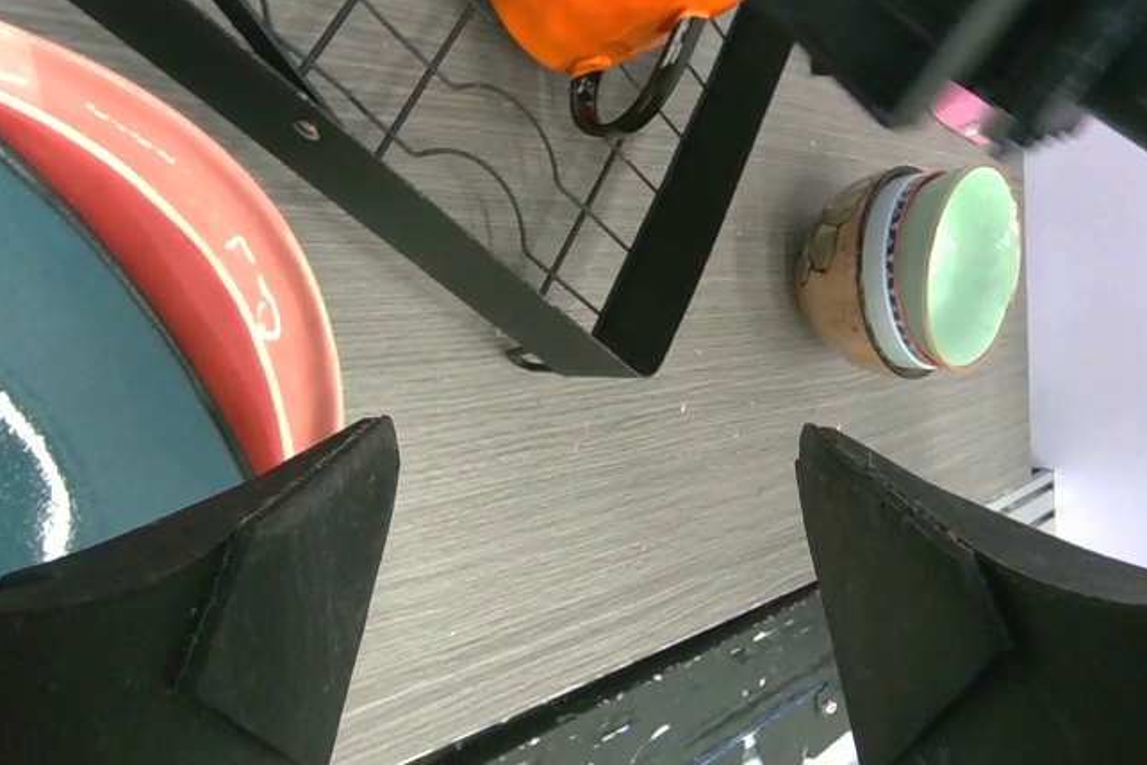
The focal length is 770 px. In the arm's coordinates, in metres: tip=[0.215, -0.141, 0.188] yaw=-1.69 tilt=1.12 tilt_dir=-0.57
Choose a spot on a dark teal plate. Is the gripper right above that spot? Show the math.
Dark teal plate: pixel (38, 430)
Going straight down, the gripper lands at: (273, 414)
Error right in the picture ≈ -0.077 m
Error up in the picture ≈ -0.001 m
Picture right, in the arm's axes = (cos(yaw), sin(yaw)) = (cos(-1.69), sin(-1.69)) = (-0.119, -0.993)
Picture up, in the arm's axes = (-sin(yaw), cos(yaw)) = (0.993, -0.119)
Move = error right × picture right + error up × picture up = -0.077 × (-0.119, -0.993) + (-0.001) × (0.993, -0.119) = (0.008, 0.077) m
Goal = tip + move = (0.215, -0.141) + (0.008, 0.077) = (0.223, -0.064) m
Distance to move = √(0.008² + 0.077²) = 0.077 m
Lined up (within 0.02 m)? 0.077 ≥ 0.02, so no
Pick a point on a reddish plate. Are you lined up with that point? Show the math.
Reddish plate: pixel (222, 314)
Going straight down, the gripper lands at: (273, 414)
Error right in the picture ≈ -0.040 m
Error up in the picture ≈ 0.028 m
Picture right, in the arm's axes = (cos(yaw), sin(yaw)) = (cos(-1.69), sin(-1.69)) = (-0.119, -0.993)
Picture up, in the arm's axes = (-sin(yaw), cos(yaw)) = (0.993, -0.119)
Move = error right × picture right + error up × picture up = -0.040 × (-0.119, -0.993) + 0.028 × (0.993, -0.119) = (0.033, 0.036) m
Goal = tip + move = (0.215, -0.141) + (0.033, 0.036) = (0.248, -0.105) m
Distance to move = √(0.033² + 0.036²) = 0.049 m
Lined up (within 0.02 m)? 0.049 ≥ 0.02, so no
